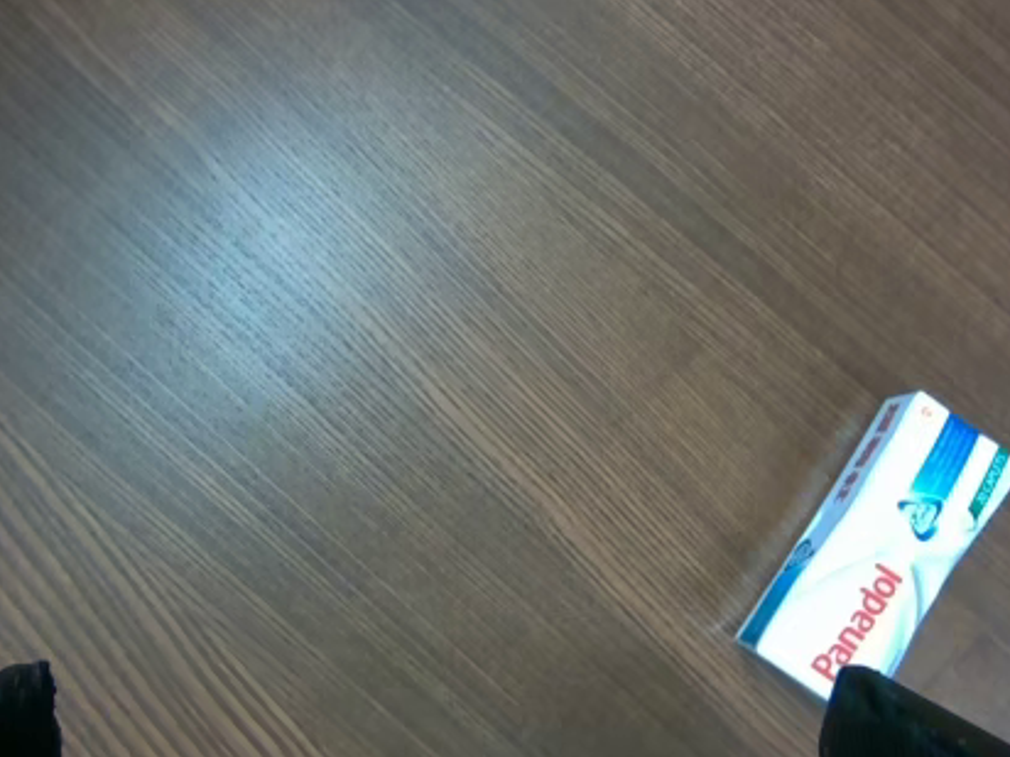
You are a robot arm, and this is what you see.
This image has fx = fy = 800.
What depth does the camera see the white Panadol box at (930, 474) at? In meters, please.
0.300 meters
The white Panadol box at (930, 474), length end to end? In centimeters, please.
11.8 centimeters
